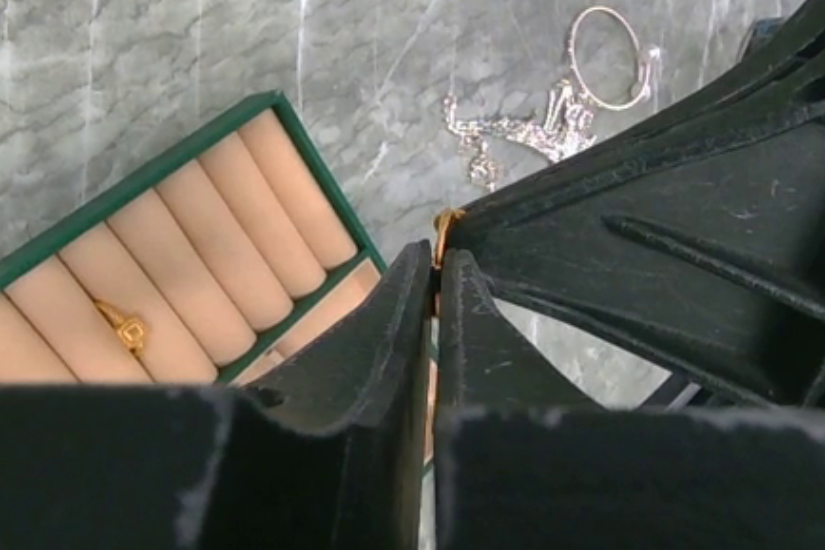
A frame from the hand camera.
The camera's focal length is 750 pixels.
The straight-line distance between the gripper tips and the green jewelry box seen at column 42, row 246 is 13 cm.
